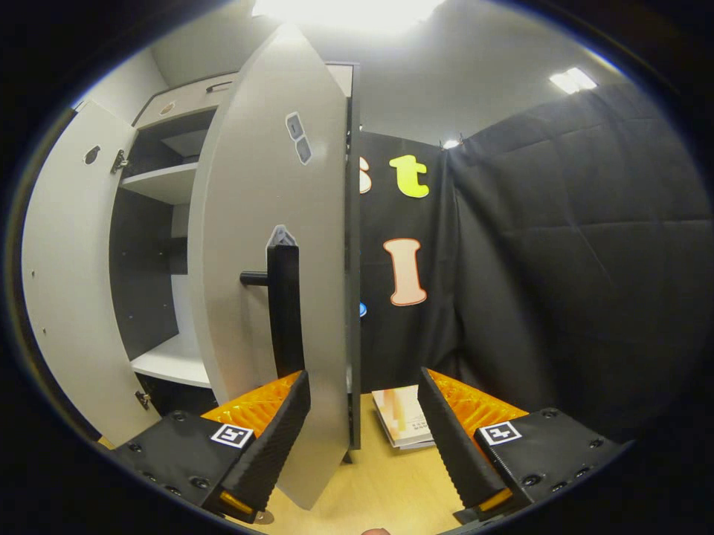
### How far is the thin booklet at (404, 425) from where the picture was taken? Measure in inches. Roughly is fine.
20 inches

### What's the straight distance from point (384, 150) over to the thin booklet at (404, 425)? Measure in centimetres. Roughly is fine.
133 centimetres

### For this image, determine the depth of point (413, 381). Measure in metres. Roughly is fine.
1.02 metres

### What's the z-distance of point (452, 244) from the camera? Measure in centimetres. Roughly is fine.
110 centimetres

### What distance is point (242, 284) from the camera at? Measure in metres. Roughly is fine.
0.16 metres

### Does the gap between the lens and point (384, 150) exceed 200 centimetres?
no

